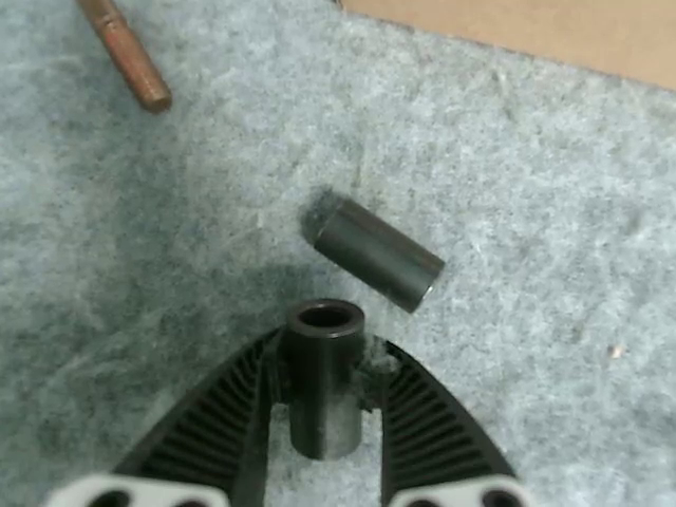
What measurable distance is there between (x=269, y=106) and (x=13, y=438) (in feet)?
0.375

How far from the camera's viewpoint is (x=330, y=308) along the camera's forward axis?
115mm

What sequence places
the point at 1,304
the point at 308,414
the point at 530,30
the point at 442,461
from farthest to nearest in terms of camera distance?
the point at 530,30 → the point at 1,304 → the point at 308,414 → the point at 442,461

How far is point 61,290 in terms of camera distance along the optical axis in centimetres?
13.0

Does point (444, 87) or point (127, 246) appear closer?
point (127, 246)

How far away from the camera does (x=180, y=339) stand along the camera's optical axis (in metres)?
0.129

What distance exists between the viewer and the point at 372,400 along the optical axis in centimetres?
10.6

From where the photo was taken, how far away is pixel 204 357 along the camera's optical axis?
12.8cm

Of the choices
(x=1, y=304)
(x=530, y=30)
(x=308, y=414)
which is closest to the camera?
(x=308, y=414)

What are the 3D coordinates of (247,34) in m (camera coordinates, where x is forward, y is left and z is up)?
(0.154, 0.033, 0.071)

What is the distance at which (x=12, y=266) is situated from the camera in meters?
0.131

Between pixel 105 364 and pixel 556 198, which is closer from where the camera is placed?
pixel 105 364

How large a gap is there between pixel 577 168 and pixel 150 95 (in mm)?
132

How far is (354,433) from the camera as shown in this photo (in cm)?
11.1

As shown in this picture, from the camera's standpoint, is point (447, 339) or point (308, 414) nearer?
point (308, 414)

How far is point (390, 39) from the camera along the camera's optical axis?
15.8 cm

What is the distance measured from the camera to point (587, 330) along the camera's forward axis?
0.452 ft

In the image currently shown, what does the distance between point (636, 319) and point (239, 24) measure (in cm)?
15.2

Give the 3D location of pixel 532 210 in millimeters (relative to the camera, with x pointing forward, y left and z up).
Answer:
(146, -56, 13)

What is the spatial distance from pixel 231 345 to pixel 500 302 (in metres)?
0.077

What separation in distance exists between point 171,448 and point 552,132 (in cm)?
13.9

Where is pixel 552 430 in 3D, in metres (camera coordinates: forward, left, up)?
(0.130, -0.055, -0.048)

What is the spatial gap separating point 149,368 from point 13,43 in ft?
0.365
